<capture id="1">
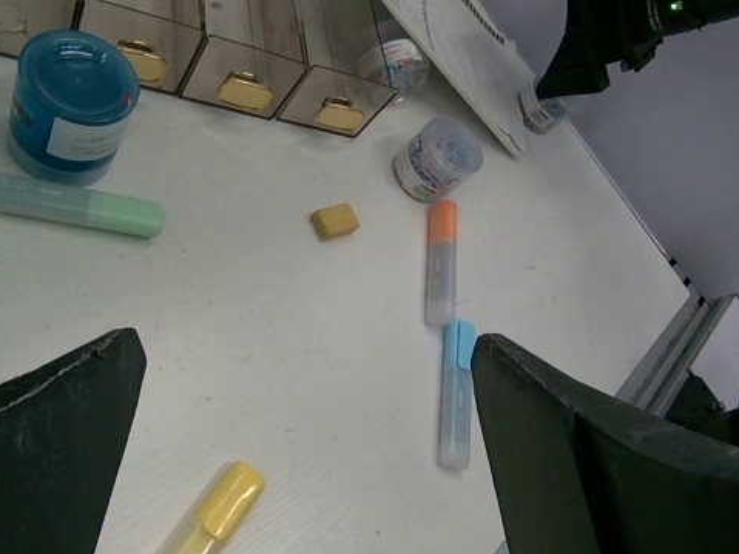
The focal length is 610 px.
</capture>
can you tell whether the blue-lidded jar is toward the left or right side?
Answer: left
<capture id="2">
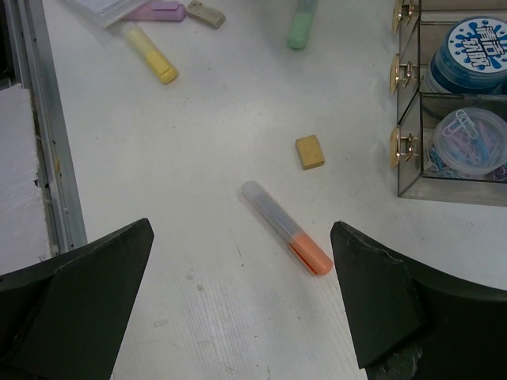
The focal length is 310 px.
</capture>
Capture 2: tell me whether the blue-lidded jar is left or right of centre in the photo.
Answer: right
